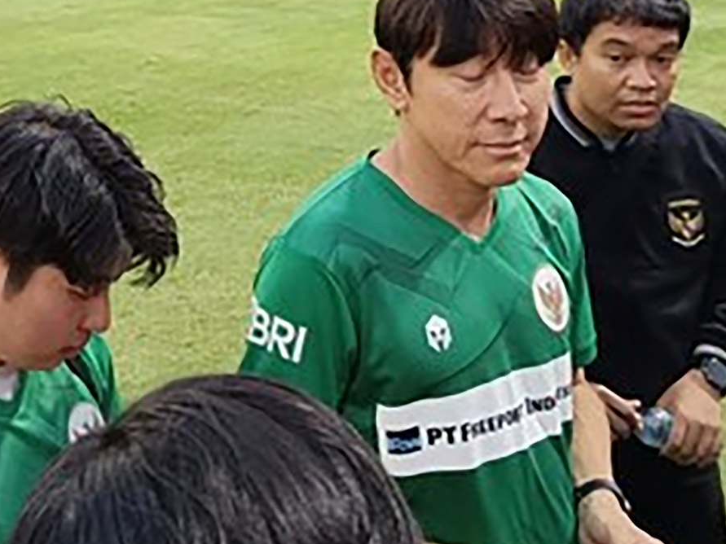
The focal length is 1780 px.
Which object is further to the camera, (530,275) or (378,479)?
(530,275)

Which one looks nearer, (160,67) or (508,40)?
(508,40)

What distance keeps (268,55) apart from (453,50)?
8.97 m

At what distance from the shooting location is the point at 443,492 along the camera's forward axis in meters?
2.41

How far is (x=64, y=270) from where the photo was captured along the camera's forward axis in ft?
6.96

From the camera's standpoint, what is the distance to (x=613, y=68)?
3.41 metres

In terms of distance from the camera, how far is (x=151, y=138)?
30.0 feet

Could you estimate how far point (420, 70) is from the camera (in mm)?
2422

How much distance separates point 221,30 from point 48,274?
10138mm

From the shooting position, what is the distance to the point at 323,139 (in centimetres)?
905

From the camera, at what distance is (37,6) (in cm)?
1306

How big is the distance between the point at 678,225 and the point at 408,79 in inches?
44.5

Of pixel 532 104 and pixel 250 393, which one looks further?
pixel 532 104

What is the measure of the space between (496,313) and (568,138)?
3.37 ft

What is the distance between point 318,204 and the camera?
238 centimetres

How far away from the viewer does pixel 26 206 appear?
210cm

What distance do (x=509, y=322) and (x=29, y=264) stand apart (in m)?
0.69

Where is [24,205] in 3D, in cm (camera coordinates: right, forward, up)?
(-40, 210, 8)

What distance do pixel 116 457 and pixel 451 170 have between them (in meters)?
1.37

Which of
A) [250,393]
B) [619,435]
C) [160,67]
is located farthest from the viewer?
[160,67]

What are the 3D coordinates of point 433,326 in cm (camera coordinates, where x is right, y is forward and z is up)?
(9, 237, -7)

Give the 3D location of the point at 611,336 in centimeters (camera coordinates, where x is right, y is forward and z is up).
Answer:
(48, 345, -13)

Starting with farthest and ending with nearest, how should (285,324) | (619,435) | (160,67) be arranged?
(160,67)
(619,435)
(285,324)
